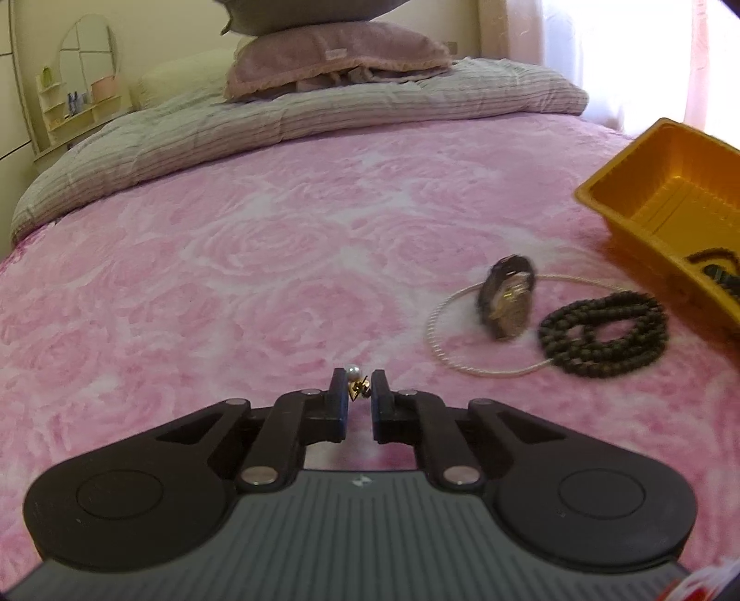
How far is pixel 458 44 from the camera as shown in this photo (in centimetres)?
169.2

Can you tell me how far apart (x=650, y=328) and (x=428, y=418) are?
195 mm

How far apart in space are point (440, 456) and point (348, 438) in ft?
0.32

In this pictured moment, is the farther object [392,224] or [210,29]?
[210,29]

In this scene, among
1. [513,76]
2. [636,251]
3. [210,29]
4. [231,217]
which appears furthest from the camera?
[210,29]

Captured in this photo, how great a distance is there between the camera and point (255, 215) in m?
0.36

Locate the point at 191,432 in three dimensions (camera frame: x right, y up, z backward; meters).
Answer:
(-0.044, -0.036, -0.076)

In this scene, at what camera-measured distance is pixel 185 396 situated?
0.579 feet

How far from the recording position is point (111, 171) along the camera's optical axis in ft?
1.59

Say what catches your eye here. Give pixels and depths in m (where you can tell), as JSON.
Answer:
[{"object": "earring", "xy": [357, 380]}, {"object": "dark beads", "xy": [606, 333], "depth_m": 0.186}, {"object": "watch", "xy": [507, 298], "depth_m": 0.193}, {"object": "tray", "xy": [615, 217], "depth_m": 0.232}, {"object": "bed", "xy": [231, 259], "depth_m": 0.295}]

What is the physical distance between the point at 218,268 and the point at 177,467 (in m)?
0.25

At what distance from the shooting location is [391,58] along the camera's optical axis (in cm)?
59.3

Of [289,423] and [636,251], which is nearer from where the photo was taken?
[289,423]

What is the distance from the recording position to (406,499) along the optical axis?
0.177ft

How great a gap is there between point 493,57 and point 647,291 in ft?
6.78

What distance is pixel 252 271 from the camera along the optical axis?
0.28m

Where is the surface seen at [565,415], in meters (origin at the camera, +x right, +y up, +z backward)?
(0.105, -0.063, -0.146)

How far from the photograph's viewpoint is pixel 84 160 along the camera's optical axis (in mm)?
473
